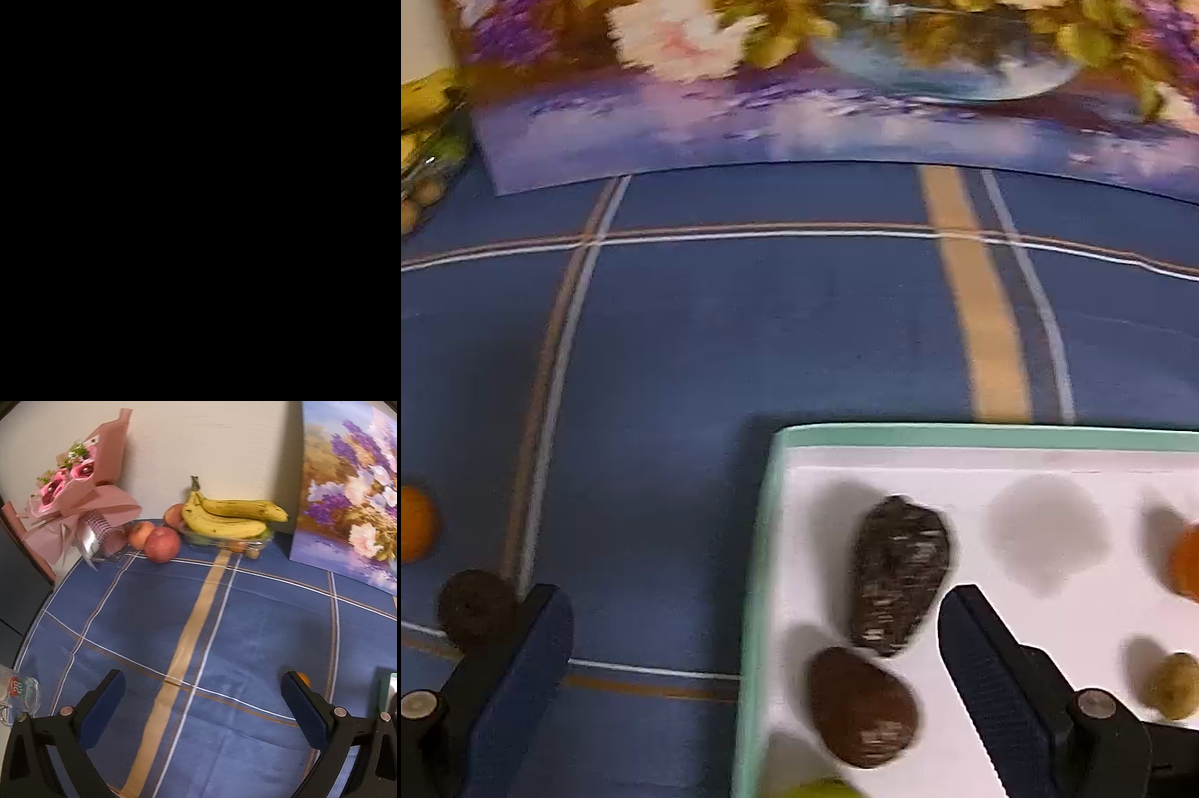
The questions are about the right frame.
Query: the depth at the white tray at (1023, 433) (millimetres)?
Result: The camera is 204 mm from the white tray at (1023, 433).
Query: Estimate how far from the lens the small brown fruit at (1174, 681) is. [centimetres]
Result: It's roughly 15.4 cm from the lens.
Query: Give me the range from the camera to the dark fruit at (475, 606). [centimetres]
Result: Looks like 17.1 cm.
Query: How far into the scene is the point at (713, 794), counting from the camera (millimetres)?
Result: It's roughly 160 mm from the lens.
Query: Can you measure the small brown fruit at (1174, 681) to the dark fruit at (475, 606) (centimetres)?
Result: I'd say 26.8 cm.
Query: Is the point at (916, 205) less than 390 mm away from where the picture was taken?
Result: Yes.
